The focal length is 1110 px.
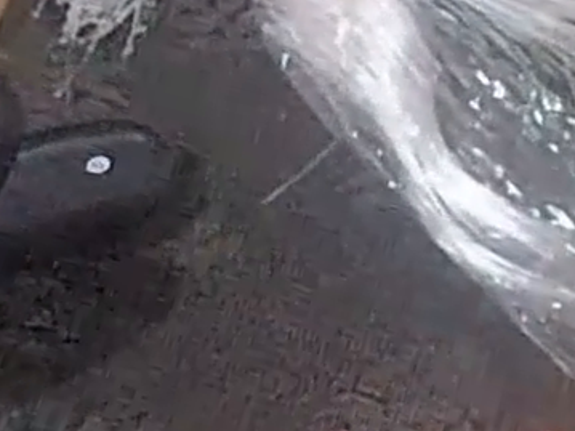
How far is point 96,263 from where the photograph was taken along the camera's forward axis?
24.51 inches

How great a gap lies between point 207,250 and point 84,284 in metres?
0.07

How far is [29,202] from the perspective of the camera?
627 millimetres

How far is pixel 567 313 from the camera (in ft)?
1.90

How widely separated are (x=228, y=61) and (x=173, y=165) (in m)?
0.10

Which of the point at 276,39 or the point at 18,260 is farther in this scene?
the point at 276,39

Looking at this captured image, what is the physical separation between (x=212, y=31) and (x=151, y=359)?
10.10 inches

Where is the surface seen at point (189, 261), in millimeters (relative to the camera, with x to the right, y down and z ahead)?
(-54, 25, 627)

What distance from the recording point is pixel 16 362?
591 mm

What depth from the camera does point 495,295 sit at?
594 mm

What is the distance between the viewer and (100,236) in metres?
0.63

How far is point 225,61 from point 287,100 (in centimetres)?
5.7

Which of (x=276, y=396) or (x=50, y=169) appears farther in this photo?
(x=50, y=169)

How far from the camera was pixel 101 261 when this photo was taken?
2.043 ft

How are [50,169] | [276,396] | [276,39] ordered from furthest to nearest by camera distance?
[276,39], [50,169], [276,396]

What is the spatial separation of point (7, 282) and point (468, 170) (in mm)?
261

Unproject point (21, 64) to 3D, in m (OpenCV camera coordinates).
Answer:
(-0.170, -0.097, 0.728)

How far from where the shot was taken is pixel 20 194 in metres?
0.62

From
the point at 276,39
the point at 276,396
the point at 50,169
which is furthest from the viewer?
the point at 276,39

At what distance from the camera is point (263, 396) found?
58.1cm

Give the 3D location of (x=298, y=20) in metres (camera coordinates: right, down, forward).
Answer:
(0.007, -0.126, 0.714)

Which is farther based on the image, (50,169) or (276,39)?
(276,39)

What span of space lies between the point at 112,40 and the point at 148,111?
6.8 cm
